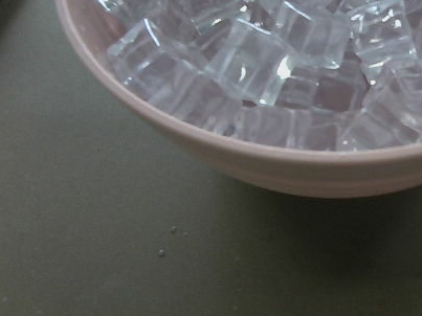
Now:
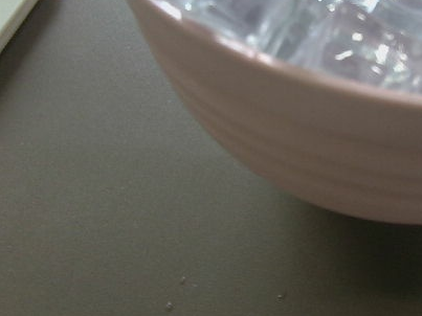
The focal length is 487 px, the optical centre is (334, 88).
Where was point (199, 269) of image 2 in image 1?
[188, 219]
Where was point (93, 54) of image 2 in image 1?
hidden
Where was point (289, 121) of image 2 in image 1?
moved
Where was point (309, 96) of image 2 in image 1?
moved
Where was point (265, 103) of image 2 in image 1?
moved
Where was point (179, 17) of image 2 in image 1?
moved
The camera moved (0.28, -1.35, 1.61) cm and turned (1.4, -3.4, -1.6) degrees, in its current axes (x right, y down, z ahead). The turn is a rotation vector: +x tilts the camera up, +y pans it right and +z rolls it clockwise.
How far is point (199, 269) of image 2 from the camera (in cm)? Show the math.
Same point in image 1: (188, 219)
Lens distortion: small
Without the rotation = (188, 219) rotated by (-1.4, 3.4, 1.6) degrees = (214, 226)
Disparity in y = 226 − 269 = -43 px
Pixels from centre = 226 − 88 = 138 px
Depth = (focal length × move down − pixels from centre × move ahead) / disparity = (487 × (-1.35) − 138 × 1.61) / (-43) = (-657.45 − 222.18) / (-43) = -879.63 / (-43) = 20.5 cm
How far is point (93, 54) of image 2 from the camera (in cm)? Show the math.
Same point in image 1: hidden, so can't triangulate
Depth by eye ≈ 27.7 cm
